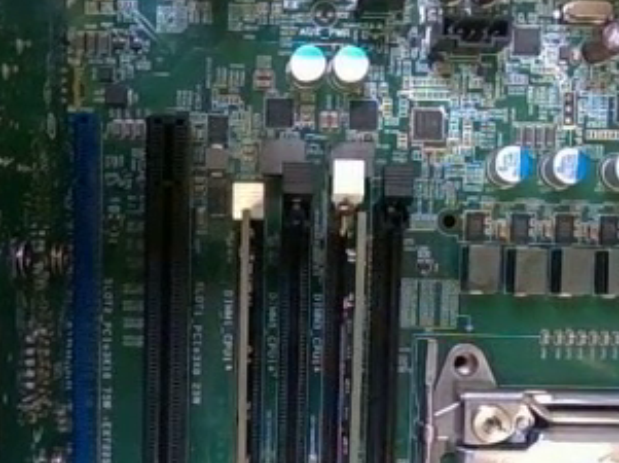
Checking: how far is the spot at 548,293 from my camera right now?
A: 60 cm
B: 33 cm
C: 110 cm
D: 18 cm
D
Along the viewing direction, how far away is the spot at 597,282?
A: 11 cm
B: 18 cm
B
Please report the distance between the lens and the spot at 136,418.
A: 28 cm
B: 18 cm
B
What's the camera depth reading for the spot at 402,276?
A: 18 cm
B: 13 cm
A
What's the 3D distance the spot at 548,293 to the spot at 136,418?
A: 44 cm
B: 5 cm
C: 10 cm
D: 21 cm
C
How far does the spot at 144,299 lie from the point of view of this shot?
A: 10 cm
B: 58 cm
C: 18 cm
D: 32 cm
C
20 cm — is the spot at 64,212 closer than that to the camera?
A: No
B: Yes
B
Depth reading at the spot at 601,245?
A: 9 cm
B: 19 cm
B
